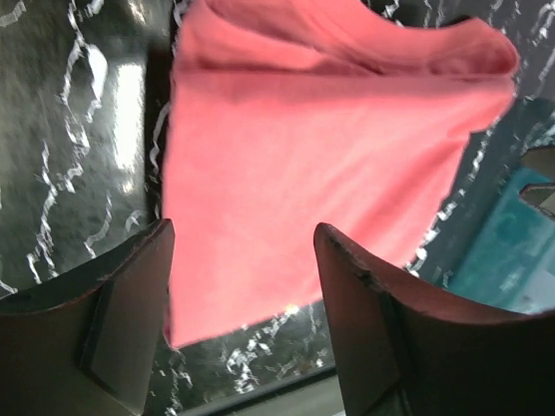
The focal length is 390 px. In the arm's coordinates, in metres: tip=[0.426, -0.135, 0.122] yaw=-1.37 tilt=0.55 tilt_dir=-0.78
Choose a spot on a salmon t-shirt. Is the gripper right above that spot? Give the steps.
Salmon t-shirt: at (319, 111)
Spot straight below the gripper: (181, 147)
Offset right in the picture ~ 0.079 m
Offset up in the picture ~ 0.009 m
Picture right, in the arm's axes = (cos(yaw), sin(yaw)) = (cos(-1.37), sin(-1.37)) = (0.199, -0.980)
Picture up, in the arm's axes = (-sin(yaw), cos(yaw)) = (0.980, 0.199)
Move = offset right * picture right + offset up * picture up = 0.079 * (0.199, -0.980) + 0.009 * (0.980, 0.199) = (0.025, -0.076) m
New position = tip + move = (0.426, -0.135) + (0.025, -0.076) = (0.451, -0.211) m
Distance to move = sqrt(0.025**2 + (-0.076)**2) = 0.080 m
Lined up (within 0.02 m)? 0.080 >= 0.02, so no
